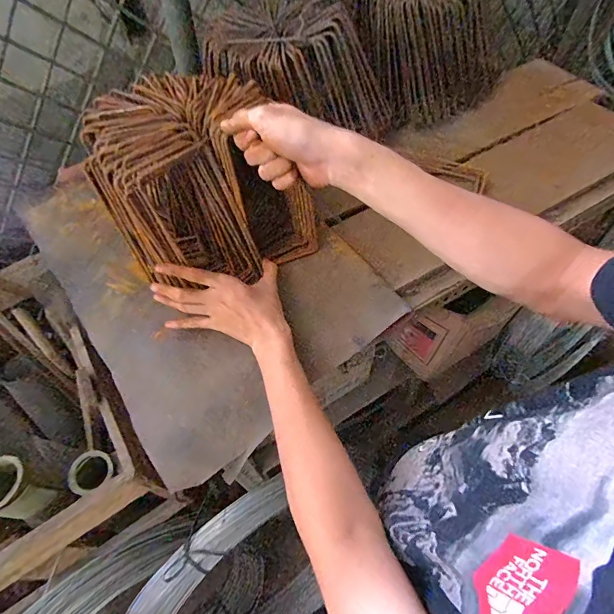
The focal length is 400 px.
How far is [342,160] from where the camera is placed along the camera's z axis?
1.167 ft

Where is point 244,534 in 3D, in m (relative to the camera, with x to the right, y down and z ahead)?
(-0.117, 0.428, 0.750)

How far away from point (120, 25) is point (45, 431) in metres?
0.949

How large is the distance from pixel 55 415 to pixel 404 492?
0.980 metres

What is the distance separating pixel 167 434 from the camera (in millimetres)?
457

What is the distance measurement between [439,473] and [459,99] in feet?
2.279

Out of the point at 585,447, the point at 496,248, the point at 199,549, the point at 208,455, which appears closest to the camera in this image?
the point at 585,447

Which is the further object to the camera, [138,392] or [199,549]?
[199,549]

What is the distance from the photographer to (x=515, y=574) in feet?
0.639

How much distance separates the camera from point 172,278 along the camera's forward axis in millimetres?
479

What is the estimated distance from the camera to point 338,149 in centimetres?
35.2

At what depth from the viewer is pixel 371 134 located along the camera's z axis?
0.685 m

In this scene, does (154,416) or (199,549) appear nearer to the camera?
(154,416)

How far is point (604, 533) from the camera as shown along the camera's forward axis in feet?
0.607

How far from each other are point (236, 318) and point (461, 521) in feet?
1.045

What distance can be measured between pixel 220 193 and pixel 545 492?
440 mm

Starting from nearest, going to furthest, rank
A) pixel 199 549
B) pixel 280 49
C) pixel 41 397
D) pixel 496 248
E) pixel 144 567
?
1. pixel 496 248
2. pixel 280 49
3. pixel 199 549
4. pixel 144 567
5. pixel 41 397

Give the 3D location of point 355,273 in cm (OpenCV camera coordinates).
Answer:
(7.0, -4.8, 57.2)

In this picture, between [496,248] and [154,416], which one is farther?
[154,416]

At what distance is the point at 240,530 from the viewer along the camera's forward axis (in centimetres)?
75.1

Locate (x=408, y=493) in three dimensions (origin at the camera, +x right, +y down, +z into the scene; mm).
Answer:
(92, 171, 364)

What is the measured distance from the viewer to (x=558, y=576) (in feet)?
0.591

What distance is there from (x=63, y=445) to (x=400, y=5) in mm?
1178
